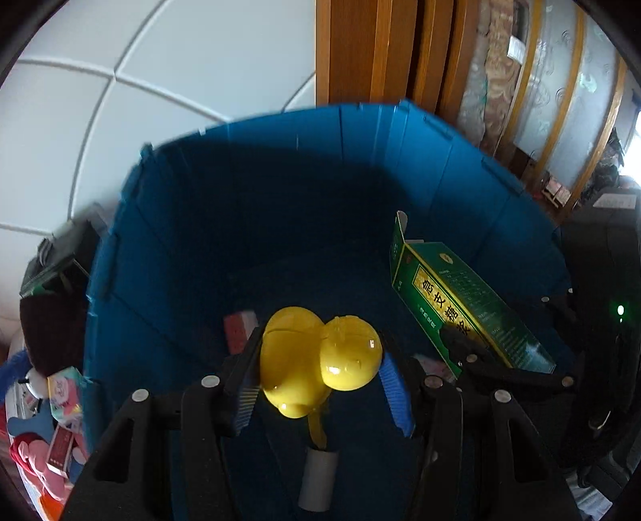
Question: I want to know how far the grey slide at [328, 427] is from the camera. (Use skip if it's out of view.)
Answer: skip

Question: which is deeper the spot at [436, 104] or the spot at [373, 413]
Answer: The spot at [436, 104].

